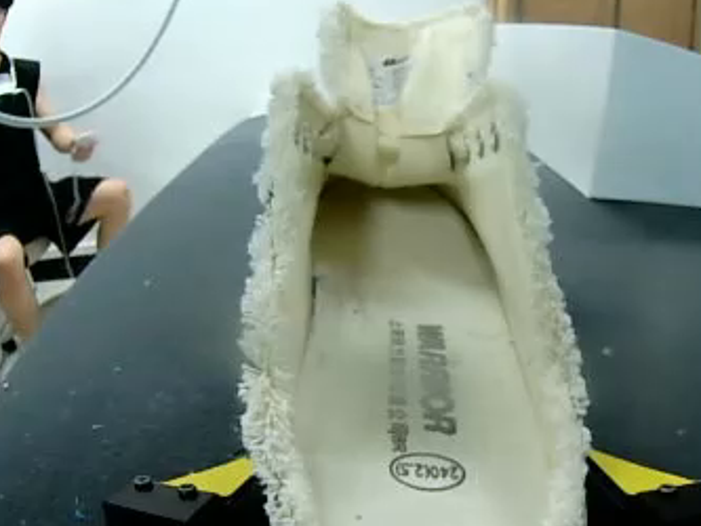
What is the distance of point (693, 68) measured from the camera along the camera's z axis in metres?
0.26

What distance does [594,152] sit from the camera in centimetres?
30.9

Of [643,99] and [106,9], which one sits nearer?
[643,99]

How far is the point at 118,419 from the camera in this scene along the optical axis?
0.478ft

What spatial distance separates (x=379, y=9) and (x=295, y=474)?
1.48 metres

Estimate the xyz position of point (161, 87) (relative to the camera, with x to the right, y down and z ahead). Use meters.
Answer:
(-0.704, -0.633, 1.423)

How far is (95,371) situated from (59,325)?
0.06 metres

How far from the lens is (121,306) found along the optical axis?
21.4 centimetres

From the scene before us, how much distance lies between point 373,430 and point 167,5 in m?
1.66

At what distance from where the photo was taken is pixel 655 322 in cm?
17.8

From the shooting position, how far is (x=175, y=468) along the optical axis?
0.13m

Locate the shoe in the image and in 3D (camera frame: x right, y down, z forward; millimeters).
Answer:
(272,373), at (-17, 23, 91)

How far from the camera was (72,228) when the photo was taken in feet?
3.94

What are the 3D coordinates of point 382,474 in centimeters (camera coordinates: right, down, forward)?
(0.6, 4.7, 9.1)

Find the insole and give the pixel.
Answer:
(413, 373)

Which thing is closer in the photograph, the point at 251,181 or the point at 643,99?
the point at 643,99

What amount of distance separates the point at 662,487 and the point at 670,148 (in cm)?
33.9

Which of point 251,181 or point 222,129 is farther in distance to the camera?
point 222,129

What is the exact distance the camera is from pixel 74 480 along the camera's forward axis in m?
0.12
